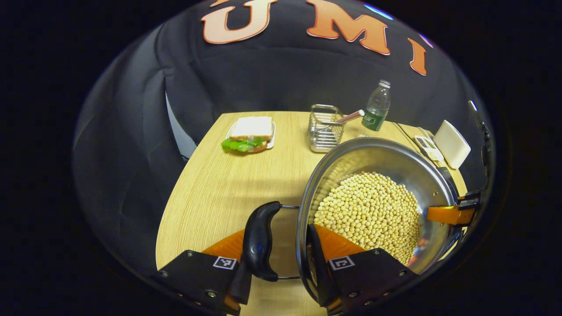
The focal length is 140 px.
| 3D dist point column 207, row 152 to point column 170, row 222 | 19.2 cm |
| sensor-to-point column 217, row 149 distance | 29.5 cm |
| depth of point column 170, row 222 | 15.8 cm |
